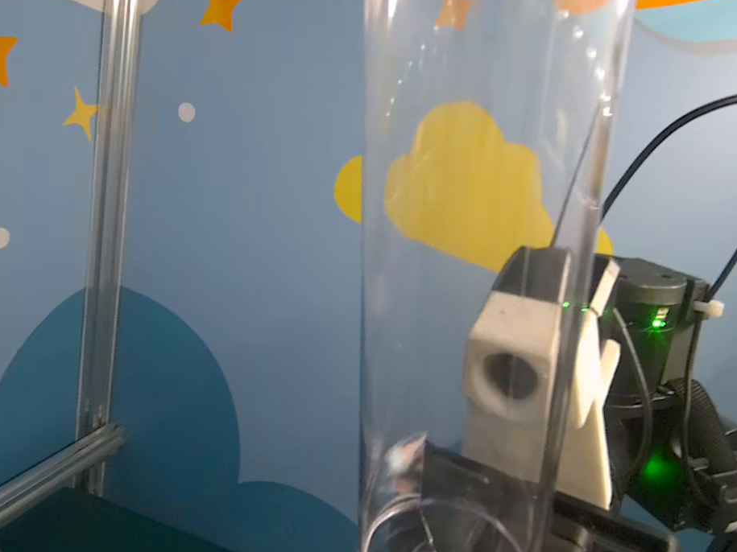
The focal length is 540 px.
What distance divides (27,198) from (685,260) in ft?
2.651

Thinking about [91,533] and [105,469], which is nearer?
[91,533]

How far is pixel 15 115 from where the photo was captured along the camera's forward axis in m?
0.644

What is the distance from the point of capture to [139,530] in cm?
80.8

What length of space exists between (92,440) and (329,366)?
1.343ft

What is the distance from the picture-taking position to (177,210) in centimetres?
80.0

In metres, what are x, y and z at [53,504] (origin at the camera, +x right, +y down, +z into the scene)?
(-0.480, 0.327, 0.814)

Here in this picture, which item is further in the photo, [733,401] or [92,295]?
[92,295]

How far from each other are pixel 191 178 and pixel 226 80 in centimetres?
13.7

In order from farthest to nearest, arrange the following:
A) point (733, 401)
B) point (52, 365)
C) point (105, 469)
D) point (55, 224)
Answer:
1. point (105, 469)
2. point (52, 365)
3. point (55, 224)
4. point (733, 401)

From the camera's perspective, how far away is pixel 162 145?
2.586ft

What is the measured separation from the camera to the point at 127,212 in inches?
32.29

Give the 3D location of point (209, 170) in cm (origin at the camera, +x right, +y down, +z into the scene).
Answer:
(-22.6, -13.5, 77.8)

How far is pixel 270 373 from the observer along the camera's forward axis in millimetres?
809

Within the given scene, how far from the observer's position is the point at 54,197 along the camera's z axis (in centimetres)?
72.0

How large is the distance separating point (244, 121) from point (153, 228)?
21.0 centimetres

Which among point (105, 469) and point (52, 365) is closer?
point (52, 365)

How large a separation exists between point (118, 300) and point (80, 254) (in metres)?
0.090

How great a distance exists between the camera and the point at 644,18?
2.042ft

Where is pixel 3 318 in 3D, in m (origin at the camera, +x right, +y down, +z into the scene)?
(-0.461, 0.052, 0.689)

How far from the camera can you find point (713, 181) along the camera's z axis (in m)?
0.630

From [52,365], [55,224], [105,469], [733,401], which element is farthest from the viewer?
[105,469]

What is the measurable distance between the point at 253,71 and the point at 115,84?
7.63 inches
